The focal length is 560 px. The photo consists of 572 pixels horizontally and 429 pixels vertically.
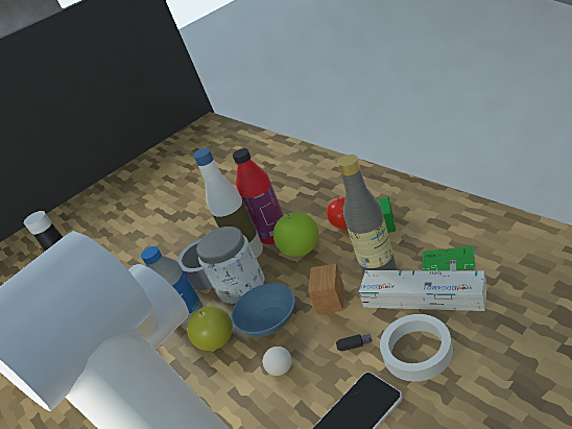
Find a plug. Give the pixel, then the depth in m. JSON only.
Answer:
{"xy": [353, 341], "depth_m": 0.826}

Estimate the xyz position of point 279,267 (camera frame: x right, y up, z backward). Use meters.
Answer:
(-0.012, -0.098, -1.035)

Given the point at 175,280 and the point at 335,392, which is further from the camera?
the point at 175,280

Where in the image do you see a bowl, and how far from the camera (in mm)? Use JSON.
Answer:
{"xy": [263, 309], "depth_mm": 956}

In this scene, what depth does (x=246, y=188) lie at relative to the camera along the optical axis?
1.02 meters

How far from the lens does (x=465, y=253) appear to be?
91.3 cm

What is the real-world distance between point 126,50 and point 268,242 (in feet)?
2.38

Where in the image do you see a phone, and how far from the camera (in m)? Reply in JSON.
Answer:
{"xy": [350, 423], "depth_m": 0.728}

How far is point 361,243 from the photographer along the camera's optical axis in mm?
870

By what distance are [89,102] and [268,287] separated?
0.81 metres

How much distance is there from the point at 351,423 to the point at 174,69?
1.17 metres

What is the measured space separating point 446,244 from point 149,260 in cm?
49.5

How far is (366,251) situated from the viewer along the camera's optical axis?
2.876ft

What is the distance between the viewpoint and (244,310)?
94.8 cm

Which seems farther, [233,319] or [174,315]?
[233,319]

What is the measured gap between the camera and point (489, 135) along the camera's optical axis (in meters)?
2.52

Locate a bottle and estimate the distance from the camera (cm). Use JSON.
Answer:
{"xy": [364, 219], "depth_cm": 84.0}

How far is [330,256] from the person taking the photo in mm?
1016

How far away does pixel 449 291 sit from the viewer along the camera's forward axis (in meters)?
0.81

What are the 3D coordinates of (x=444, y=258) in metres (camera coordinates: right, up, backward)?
(0.265, -0.074, -0.919)

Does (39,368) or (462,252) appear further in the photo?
(462,252)
